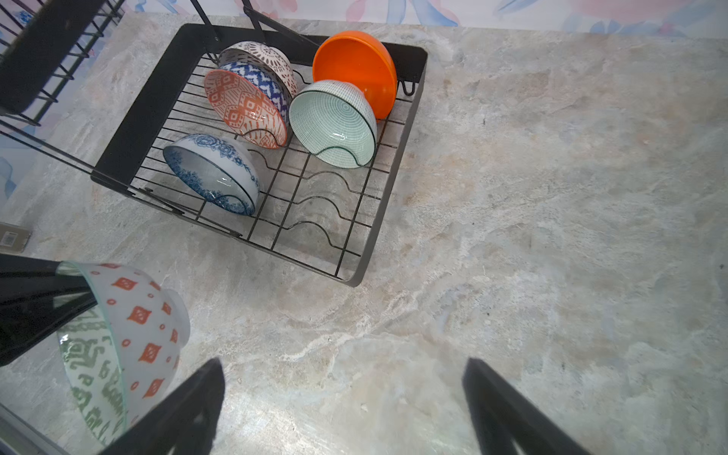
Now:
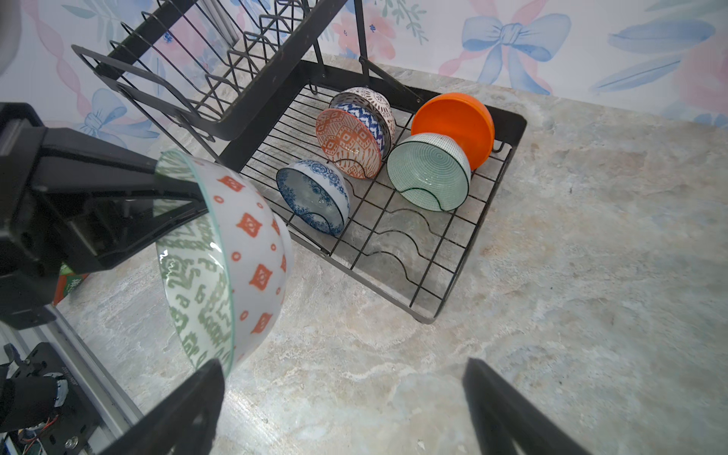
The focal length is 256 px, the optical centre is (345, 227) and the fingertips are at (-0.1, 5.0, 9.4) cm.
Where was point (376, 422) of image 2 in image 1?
[318, 397]
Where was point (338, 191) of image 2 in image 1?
[234, 163]
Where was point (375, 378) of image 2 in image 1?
[313, 353]
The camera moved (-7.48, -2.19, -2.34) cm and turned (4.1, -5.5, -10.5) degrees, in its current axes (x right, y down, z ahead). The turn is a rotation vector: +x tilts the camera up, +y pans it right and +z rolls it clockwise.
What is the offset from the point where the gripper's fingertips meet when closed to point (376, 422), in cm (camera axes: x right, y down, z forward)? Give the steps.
Same point in image 1: (318, 397)
Lens distortion: small
Without the rotation = (318, 397) rotated by (-4.1, 5.5, 10.5) degrees = (308, 416)
Disparity in x = 308 - 376 = -68 px
Pixels from centre = 308 - 345 = -37 px
Depth = (focal length × move right - pixels from centre × move ahead) / disparity = (256 × (-7.48) - (-37) × (-2.34)) / (-68) = (-1914.88 - 86.58) / (-68) = -2001.46 / (-68) = 29.4 cm
Right of the camera ≈ 3.6 cm
Down from the camera ≈ 21.1 cm
From the fingertips = (right, down, depth) - fingertips = (3.6, 21.1, 29.4) - (-0.1, 5.0, 9.4) = (3.7, 16.1, 20.0) cm
Would closing now pinch that exact spot? no
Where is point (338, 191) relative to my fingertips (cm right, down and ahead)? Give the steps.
Same point in image 1: (234, 163)
Lens distortion: small
Without the rotation = (234, 163) rotated by (-4.1, 5.5, 10.5) degrees = (275, 168)
Disparity in x = 275 - 338 = -63 px
Pixels from centre = 275 - 345 = -70 px
Depth = (focal length × move right - pixels from centre × move ahead) / disparity = (256 × (-7.48) - (-70) × (-2.34)) / (-63) = (-1914.88 - 163.8) / (-63) = -2078.68 / (-63) = 33.0 cm
Right of the camera ≈ -1.0 cm
Down from the camera ≈ -4.3 cm
From the fingertips = (right, down, depth) - fingertips = (-1.0, -4.3, 33.0) - (-0.1, 5.0, 9.4) = (-0.9, -9.3, 23.6) cm
Would closing now pinch that exact spot? no
